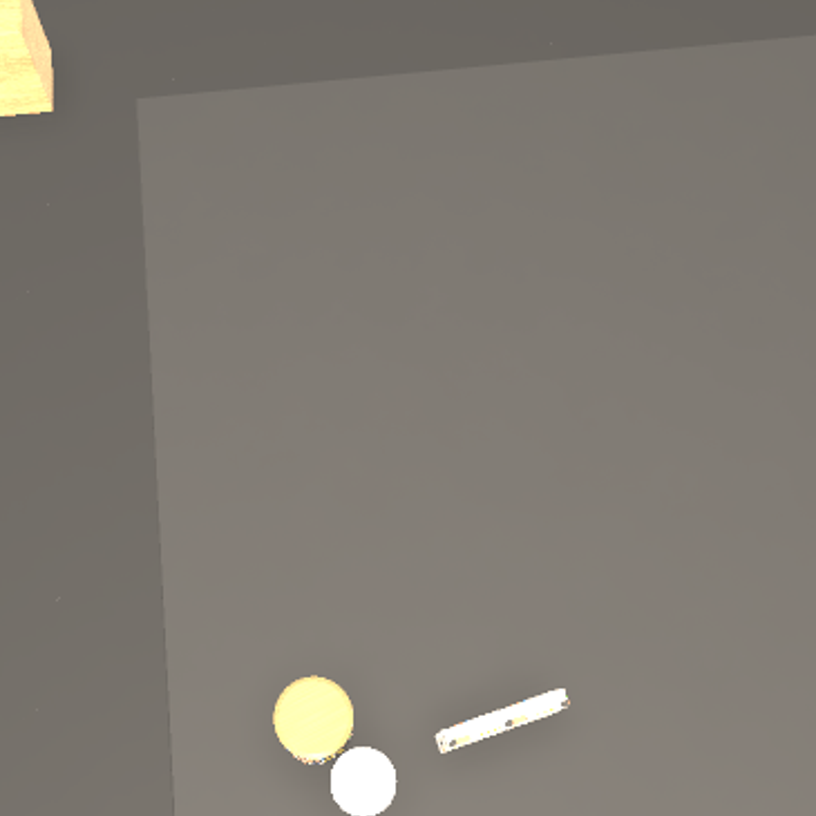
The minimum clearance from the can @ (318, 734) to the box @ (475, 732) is 76 mm.
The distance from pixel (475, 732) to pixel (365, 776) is 114 mm.
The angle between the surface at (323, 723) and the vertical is 90 deg.
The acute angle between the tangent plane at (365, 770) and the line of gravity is 90 deg.
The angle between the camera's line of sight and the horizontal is 72 deg.
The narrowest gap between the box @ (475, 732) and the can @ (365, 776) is 51 mm.
